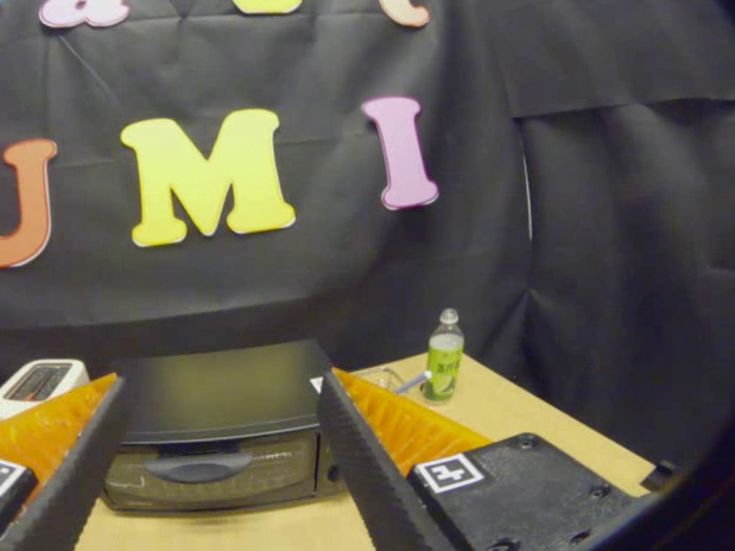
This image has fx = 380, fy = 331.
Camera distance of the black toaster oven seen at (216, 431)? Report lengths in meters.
About 0.368 m
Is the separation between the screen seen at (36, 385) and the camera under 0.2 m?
Nope
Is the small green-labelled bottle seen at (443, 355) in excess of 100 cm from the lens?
Nope
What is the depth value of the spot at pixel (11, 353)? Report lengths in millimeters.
About 561 mm
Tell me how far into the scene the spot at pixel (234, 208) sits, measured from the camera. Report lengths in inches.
About 30.1 in
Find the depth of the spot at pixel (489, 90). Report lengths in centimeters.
About 102.4 cm
